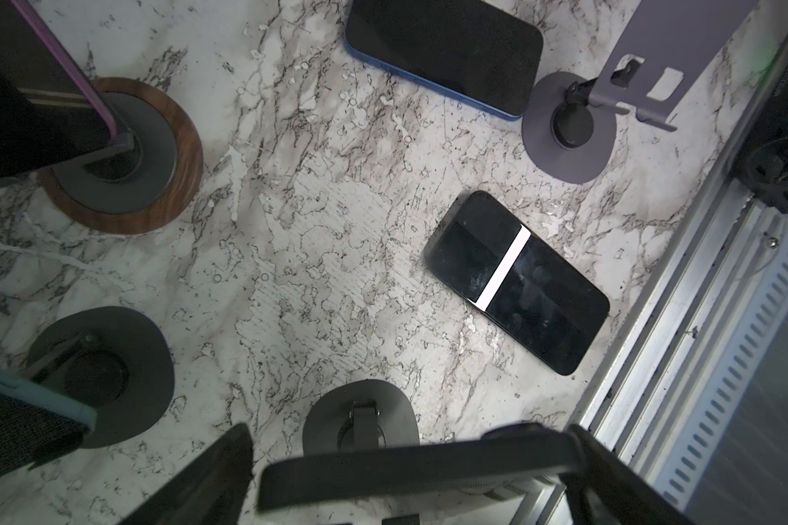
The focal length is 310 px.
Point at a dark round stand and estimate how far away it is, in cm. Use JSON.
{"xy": [116, 371], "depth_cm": 19.7}
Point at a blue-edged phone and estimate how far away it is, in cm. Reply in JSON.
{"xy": [421, 29], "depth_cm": 22.9}
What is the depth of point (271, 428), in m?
0.218
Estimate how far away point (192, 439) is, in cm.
20.9
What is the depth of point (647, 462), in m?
0.264
